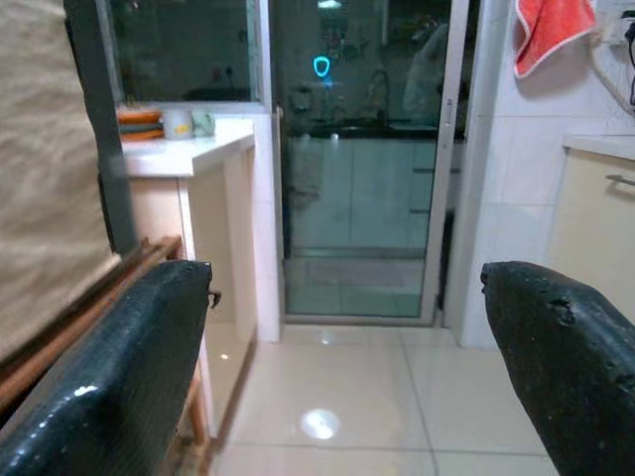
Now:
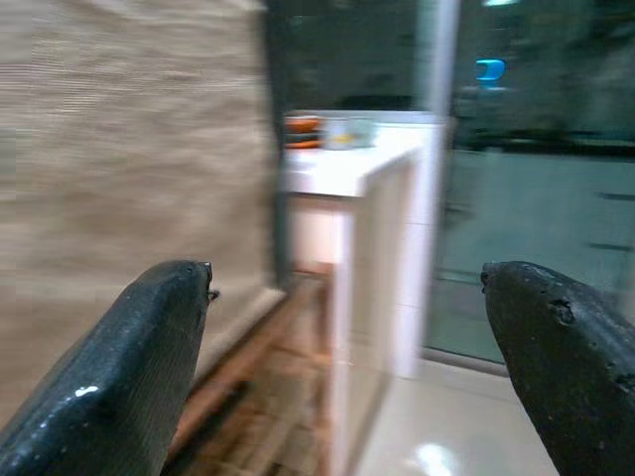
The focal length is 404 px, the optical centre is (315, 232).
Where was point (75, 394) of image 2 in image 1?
on the gripper
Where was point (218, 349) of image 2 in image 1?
[58, 304]
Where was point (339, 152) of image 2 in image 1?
[181, 141]
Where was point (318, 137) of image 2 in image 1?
[160, 127]
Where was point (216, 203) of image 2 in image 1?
[42, 177]
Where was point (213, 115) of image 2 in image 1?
[29, 100]
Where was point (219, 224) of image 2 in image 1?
[47, 196]
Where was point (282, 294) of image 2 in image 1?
[125, 262]
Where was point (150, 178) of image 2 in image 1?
out of view
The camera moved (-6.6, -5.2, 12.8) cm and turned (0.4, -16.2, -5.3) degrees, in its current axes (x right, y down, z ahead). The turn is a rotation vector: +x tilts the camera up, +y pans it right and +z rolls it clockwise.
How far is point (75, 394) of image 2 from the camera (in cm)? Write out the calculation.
Match in image 1: it moves with the camera, so can't triangulate
Depth ≈ 5.5 cm
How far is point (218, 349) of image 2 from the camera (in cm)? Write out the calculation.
Match in image 1: (58, 304)
Lens distortion: small
Corrected for the turn = (58, 304) rotated by (-0.4, 16.2, 5.3) degrees = (192, 282)
Disparity in y = 282 − 349 = -67 px
Pixels from centre = 282 − 232 = 50 px
Depth = (focal length × move down − pixels from centre × move ahead) ÷ disparity = (404 × (-5.2) − 50 × 12.8) ÷ (-67) = (-2100.8 − 640) ÷ (-67) = -2740.8 ÷ (-67) = 40.9 cm
